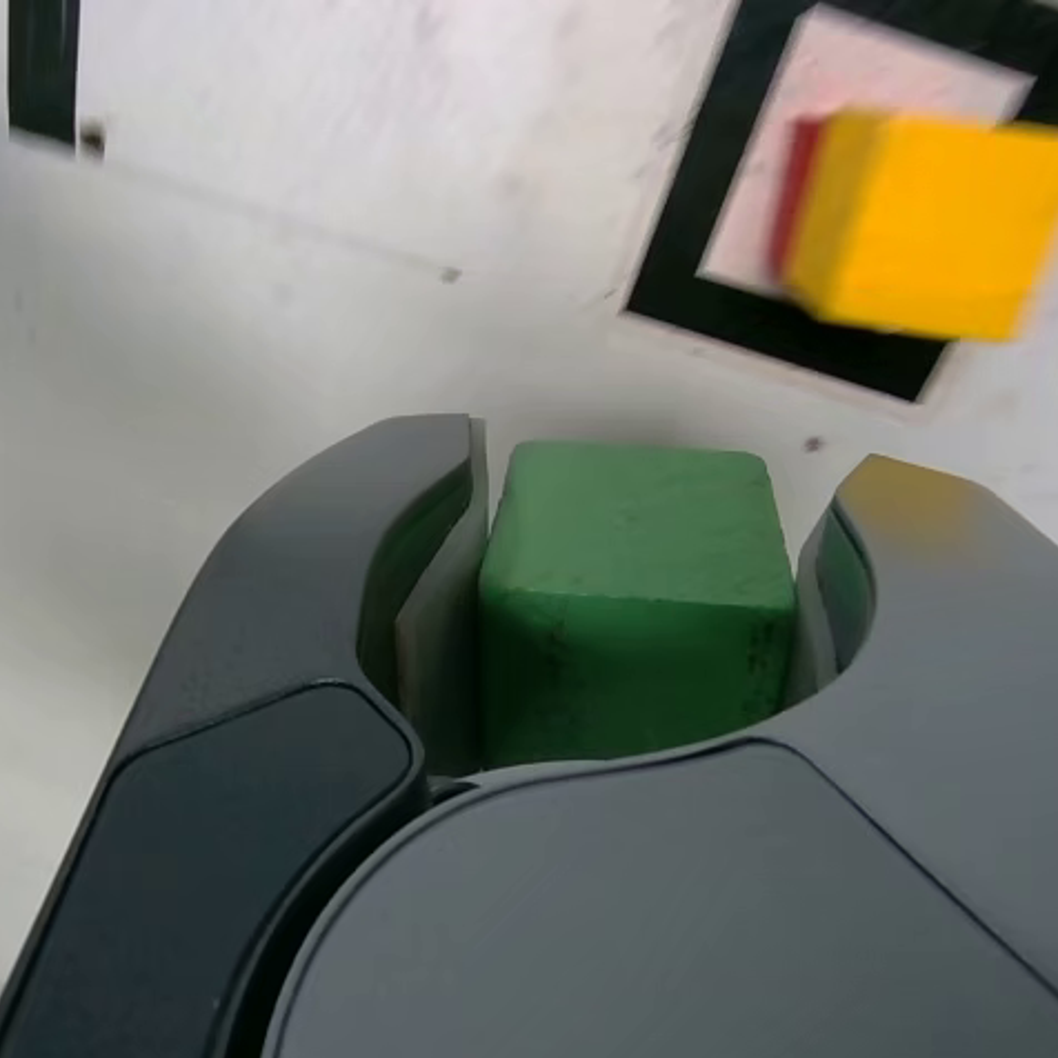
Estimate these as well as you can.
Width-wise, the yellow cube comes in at 0.06 metres.
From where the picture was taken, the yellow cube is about 0.19 metres away.
